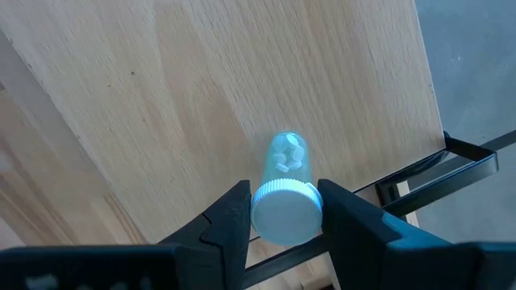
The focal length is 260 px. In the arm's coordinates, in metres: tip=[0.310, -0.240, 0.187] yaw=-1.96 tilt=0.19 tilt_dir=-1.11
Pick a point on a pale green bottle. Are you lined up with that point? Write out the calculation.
Pale green bottle: at (285, 155)
Spot straight below the gripper: (288, 189)
Offset right in the picture ≈ 0.003 m
Offset up in the picture ≈ 0.010 m
Picture right, in the arm's axes = (cos(yaw), sin(yaw)) = (cos(-1.96), sin(-1.96)) = (-0.379, -0.925)
Picture up, in the arm's axes = (-sin(yaw), cos(yaw)) = (0.925, -0.379)
Move = offset right × picture right + offset up × picture up = 0.003 × (-0.379, -0.925) + 0.010 × (0.925, -0.379) = (0.008, -0.007) m
Goal = tip + move = (0.310, -0.240) + (0.008, -0.007) = (0.318, -0.247) m
Length of the move = √(0.008² + (-0.007)²) = 0.011 m
Lined up (within 0.02 m)? 0.011 < 0.02, so yes
